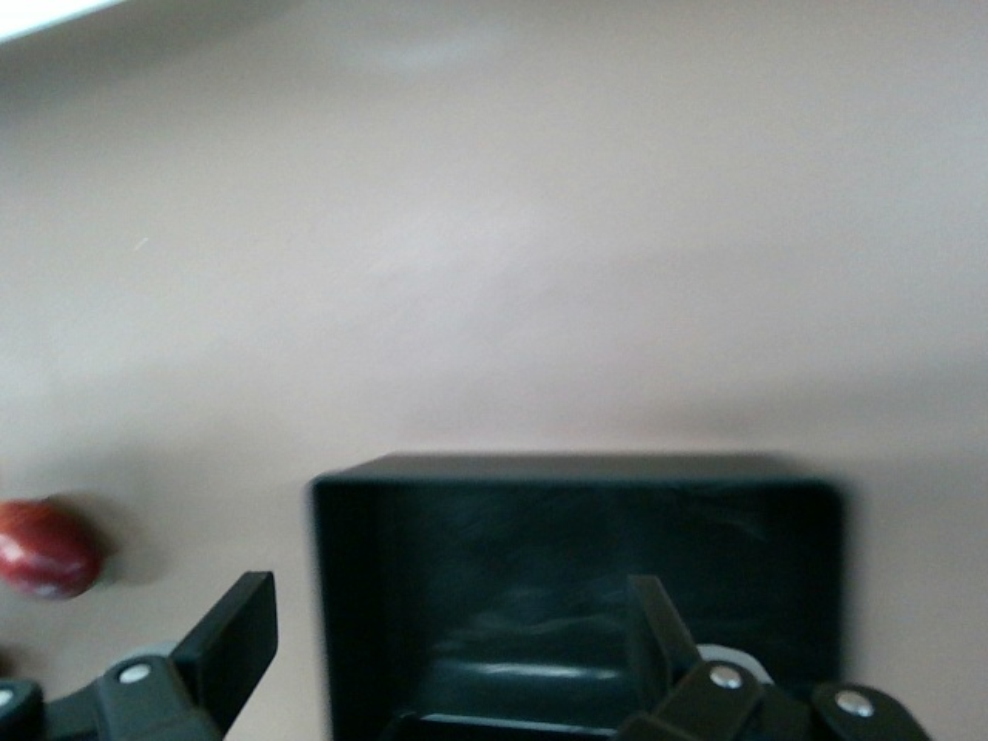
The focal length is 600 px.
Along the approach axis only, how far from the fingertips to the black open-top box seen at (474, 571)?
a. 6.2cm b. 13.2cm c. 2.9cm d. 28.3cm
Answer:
d
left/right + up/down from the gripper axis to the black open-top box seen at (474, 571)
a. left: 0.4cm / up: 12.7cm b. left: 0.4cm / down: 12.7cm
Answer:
b
